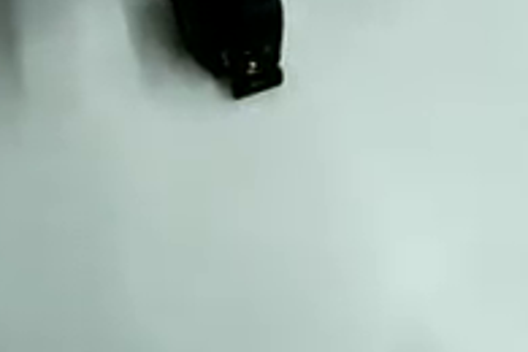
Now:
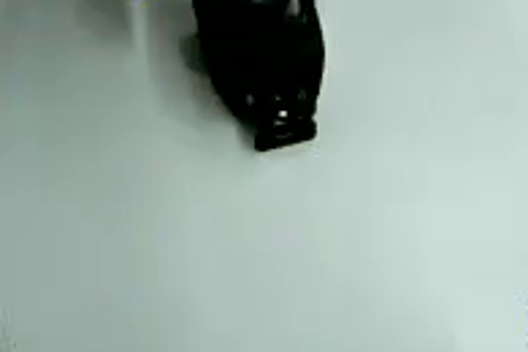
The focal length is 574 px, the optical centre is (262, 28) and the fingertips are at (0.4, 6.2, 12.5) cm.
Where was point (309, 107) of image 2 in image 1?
[275, 57]
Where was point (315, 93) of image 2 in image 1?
[278, 45]
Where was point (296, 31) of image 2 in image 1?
out of view
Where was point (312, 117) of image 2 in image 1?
[279, 65]
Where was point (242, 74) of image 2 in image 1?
[214, 34]
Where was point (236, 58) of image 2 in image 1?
[208, 20]
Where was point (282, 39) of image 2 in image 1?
[247, 0]
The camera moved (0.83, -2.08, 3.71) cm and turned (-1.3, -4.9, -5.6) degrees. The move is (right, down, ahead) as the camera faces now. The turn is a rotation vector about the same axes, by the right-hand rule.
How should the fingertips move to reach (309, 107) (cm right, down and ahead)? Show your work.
Match in image 1: (275, 57)
Lens distortion: small
Corrected for the turn = (275, 57) rotated by (1.3, 4.9, 5.6) degrees = (322, 48)
Parallax in y = 48 - 107 = -59 px
Pixels from centre = 48 - 28 = 20 px
Depth = (focal length · move down - pixels from centre · move ahead) / parallax = (574 · (-2.08) - 20 · 3.71) / (-59) = (-1193.92 - 74.2) / (-59) = -1268.12 / (-59) = 21.5 cm
Right of the camera = (x - centre x) · depth / focal length = (309 - 262) · 21.5 / 574 = 1.8 cm
Down from the camera = (y - centre y) · depth / focal length = (107 - 28) · 21.5 / 574 = 3.0 cm
From the fingertips = (right, down, depth) - fingertips = (1.8, 3.0, 21.5) - (0.4, 6.2, 12.5) = (1.4, -3.2, 9.0) cm
Between the fingers? no
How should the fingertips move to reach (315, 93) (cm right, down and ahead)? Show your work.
Match in image 1: (278, 45)
Lens distortion: small
Corrected for the turn = (278, 45) rotated by (1.3, 4.9, 5.6) degrees = (326, 36)
Parallax in y = 36 - 93 = -57 px
Pixels from centre = 36 - 28 = 8 px
Depth = (focal length · move down - pixels from centre · move ahead) / parallax = (574 · (-2.08) - 8 · 3.71) / (-57) = (-1193.92 - 29.68) / (-57) = -1223.6 / (-57) = 21.5 cm
Right of the camera = (x - centre x) · depth / focal length = (315 - 262) · 21.5 / 574 = 2.0 cm
Down from the camera = (y - centre y) · depth / focal length = (93 - 28) · 21.5 / 574 = 2.4 cm
From the fingertips = (right, down, depth) - fingertips = (2.0, 2.4, 21.5) - (0.4, 6.2, 12.5) = (1.6, -3.8, 9.0) cm
Between the fingers? no
